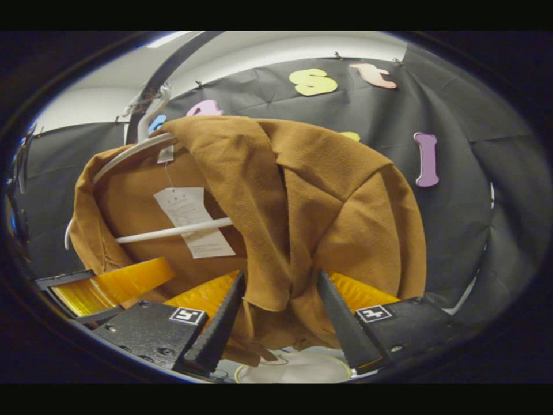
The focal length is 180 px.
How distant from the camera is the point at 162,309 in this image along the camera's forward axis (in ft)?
0.20

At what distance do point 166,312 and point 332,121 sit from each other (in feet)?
2.43

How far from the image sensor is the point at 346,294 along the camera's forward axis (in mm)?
94

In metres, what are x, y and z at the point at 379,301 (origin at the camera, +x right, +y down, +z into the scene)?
(0.064, 0.064, 0.077)

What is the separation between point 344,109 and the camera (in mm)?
545

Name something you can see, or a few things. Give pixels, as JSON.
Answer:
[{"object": "white hanger", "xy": [173, 230]}, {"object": "laundry hamper", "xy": [294, 369]}]

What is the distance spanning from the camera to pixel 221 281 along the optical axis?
115mm

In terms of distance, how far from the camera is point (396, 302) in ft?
0.22

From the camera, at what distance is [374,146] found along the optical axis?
566 millimetres

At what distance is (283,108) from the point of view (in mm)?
609

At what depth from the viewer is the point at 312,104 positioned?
1.876 ft

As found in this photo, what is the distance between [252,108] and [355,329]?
838 mm

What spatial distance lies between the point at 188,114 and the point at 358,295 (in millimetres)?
883

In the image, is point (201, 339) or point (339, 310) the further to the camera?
point (339, 310)

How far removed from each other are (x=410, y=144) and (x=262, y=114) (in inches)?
25.38

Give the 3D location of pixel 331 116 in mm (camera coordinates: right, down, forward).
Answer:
(215, -419, 570)
